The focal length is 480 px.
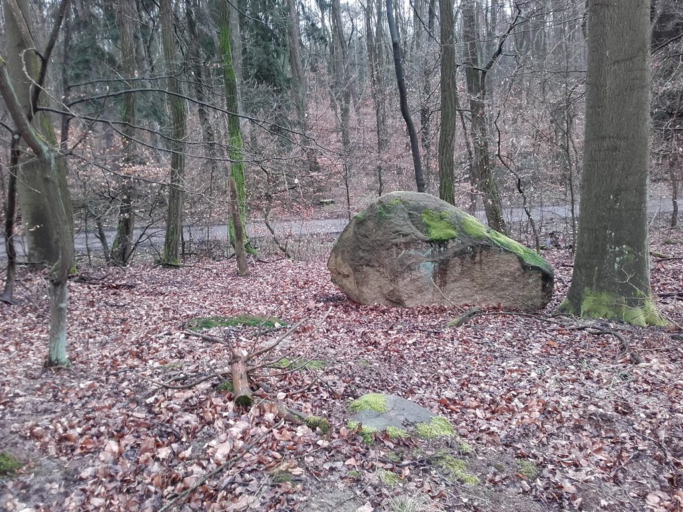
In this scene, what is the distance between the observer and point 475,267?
8.15 metres

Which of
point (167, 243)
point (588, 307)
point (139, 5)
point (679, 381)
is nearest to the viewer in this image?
point (679, 381)

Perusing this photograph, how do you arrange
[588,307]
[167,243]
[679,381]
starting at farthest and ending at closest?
[167,243] > [588,307] > [679,381]

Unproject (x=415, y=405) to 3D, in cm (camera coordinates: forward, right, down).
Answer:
(447, 69, 139)

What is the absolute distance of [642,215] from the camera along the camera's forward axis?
6363mm

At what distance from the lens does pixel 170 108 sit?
12.9 m

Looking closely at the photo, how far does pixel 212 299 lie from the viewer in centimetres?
906

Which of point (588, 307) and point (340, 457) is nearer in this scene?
point (340, 457)

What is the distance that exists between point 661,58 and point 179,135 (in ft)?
36.8

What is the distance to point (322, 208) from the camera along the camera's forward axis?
68.9 ft

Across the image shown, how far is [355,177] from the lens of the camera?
19703mm

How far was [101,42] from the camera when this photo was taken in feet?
61.3

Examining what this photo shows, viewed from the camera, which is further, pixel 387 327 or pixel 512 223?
pixel 512 223

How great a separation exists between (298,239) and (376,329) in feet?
30.5

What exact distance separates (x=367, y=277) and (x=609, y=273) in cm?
373

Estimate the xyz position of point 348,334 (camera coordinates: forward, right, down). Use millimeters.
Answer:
(6910, 101, 1130)

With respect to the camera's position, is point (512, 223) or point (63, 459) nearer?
point (63, 459)

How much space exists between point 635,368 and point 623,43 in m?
4.15

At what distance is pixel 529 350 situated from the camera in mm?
5938

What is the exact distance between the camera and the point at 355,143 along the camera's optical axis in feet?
63.0

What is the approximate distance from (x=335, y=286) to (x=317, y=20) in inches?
911

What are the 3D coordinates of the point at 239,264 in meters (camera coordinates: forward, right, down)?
(11.71, -2.50, 0.20)

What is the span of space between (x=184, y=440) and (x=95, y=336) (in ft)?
11.5
